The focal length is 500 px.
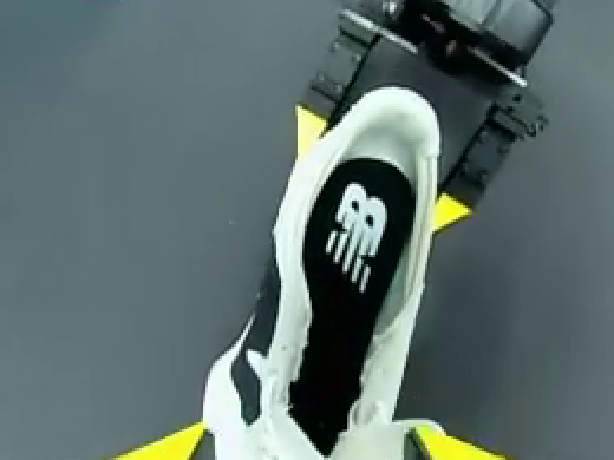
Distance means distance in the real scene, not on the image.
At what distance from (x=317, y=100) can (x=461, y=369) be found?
19.9cm

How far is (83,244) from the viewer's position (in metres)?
0.33

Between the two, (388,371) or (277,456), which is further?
(388,371)

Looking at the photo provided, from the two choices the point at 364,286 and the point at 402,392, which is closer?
the point at 364,286

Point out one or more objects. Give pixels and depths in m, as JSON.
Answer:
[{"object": "insole", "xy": [341, 277], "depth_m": 0.287}]

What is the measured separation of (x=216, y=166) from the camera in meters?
0.34

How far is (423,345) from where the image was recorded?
0.32 metres

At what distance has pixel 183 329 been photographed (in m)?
0.32

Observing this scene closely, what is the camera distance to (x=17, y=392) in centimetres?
30.0

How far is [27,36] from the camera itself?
35.8 centimetres

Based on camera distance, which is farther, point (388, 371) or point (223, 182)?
point (223, 182)

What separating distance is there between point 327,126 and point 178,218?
4.77 inches

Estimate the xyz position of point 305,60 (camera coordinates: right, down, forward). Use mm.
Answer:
(-1, -128, 361)

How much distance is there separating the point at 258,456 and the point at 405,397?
0.12m

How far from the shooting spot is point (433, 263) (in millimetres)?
331

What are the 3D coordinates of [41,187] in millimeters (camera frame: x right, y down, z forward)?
(-196, -32, 332)

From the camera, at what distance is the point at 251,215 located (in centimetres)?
33.4
